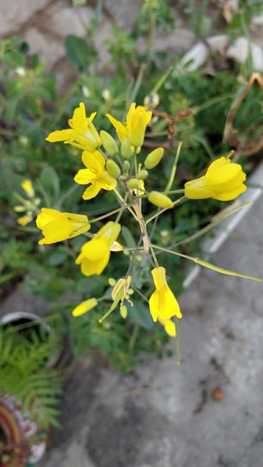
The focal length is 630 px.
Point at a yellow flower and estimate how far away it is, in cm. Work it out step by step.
Location: (218, 182)
Opposite edges: (184, 193), (244, 173)
Apparent size = √((244 − 184)² + (193 − 173)²) = 63 px
Physical size ≈ 1.6 cm
Depth = focal length × physical size ÷ apparent size = 630 × 1.6 ÷ 63 = 16.0 cm
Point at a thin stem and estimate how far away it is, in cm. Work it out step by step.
Location: (173, 168)
Opposite edges: (168, 191), (181, 141)
Apparent size = √((181 − 168)² + (191 − 141)²) = 52 px
Physical size ≈ 1.4 cm
Depth = focal length × physical size ÷ apparent size = 630 × 1.4 ÷ 52 = 17.0 cm
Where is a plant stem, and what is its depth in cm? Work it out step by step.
Location: (110, 213)
Opposite edges: (89, 222), (130, 205)
Apparent size = √((130 − 89)² + (222 − 205)²) = 44 px
Physical size ≈ 1.2 cm
Depth = focal length × physical size ÷ apparent size = 630 × 1.2 ÷ 44 = 17.2 cm
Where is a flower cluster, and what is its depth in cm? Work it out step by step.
Location: (130, 197)
Opposite edges: (111, 115), (168, 333)
Apparent size = √((168 − 111)² + (333 − 115)²) = 225 px
Physical size ≈ 5.9 cm
Depth = focal length × physical size ÷ apparent size = 630 × 5.9 ÷ 225 = 16.5 cm
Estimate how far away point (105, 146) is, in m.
0.168
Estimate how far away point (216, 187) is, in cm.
15.7
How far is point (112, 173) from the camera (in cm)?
15.9
